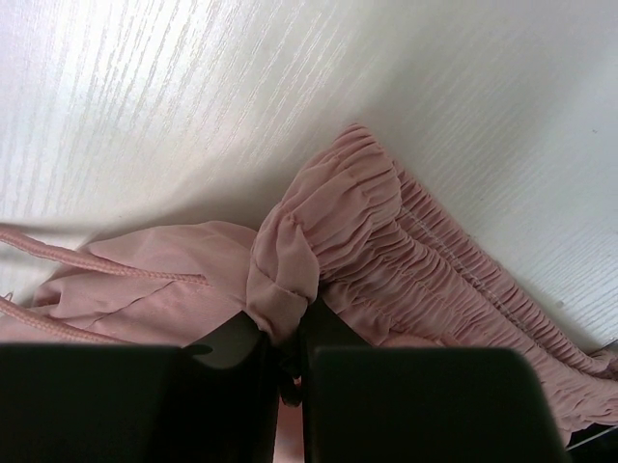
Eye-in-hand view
**Question:** Tell me the sideways distance I'd have to cover to line up with the drawstring near (12, 236).
1. right 107 millimeters
2. left 107 millimeters
**Answer:** 2

**Question:** Give the along-axis distance from the fingertip plane to the drawstring near (12, 236). I need it in millimeters.
**Answer:** 8 millimeters

**Question:** The pink fabric near (354, 227) is on the left or the right of the end effector?
1. right
2. left
**Answer:** 1

